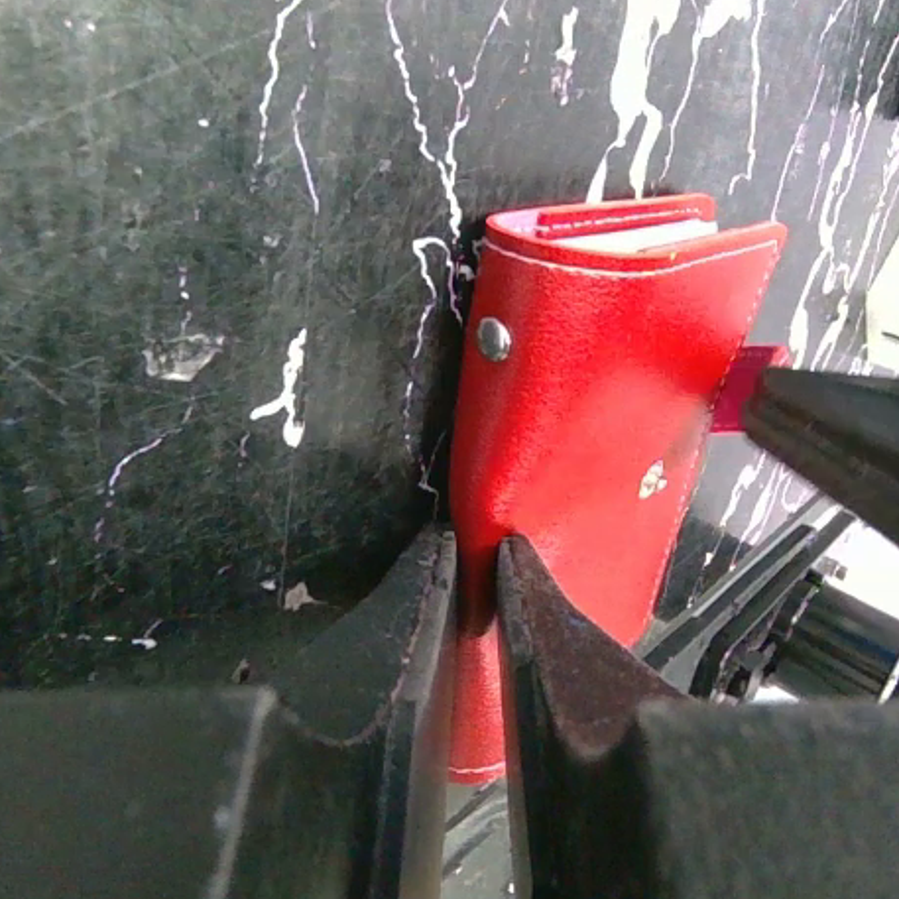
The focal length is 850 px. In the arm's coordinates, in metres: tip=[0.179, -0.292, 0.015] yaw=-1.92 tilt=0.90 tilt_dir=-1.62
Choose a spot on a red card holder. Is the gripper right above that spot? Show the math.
Red card holder: pixel (602, 331)
Where the gripper would land: (444, 533)
Error right in the image ≈ 0.016 m
Error up in the image ≈ 0.042 m
Image right, in the arm's axes = (cos(yaw), sin(yaw)) = (cos(-1.92), sin(-1.92)) = (-0.342, -0.940)
Image up, in the arm's axes = (-sin(yaw), cos(yaw)) = (0.940, -0.342)
Move = error right × image right + error up × image up = 0.016 × (-0.342, -0.940) + 0.042 × (0.940, -0.342) = (0.034, -0.029) m
New position = tip + move = (0.179, -0.292) + (0.034, -0.029) = (0.213, -0.321) m
Distance to move = √(0.034² + (-0.029)²) = 0.045 m
Lined up (within 0.02 m)? 0.045 ≥ 0.02, so no
